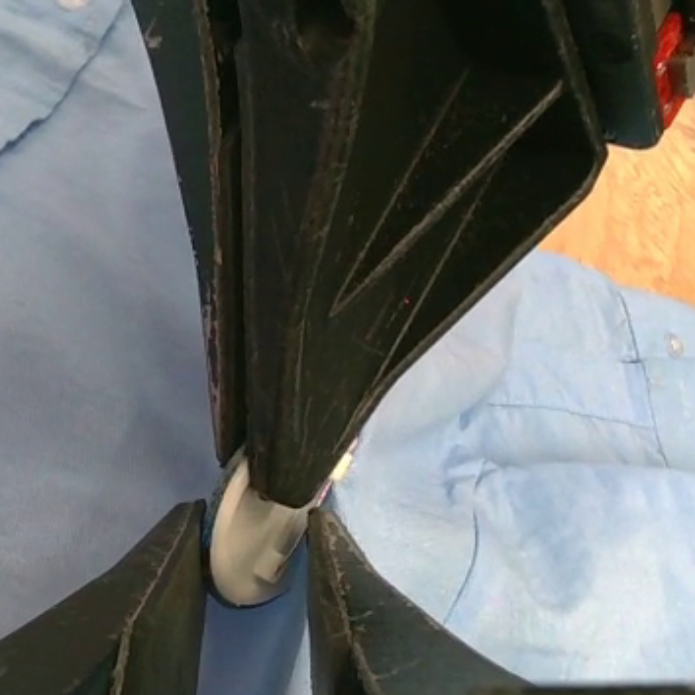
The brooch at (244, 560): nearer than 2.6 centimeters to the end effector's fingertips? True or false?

True.

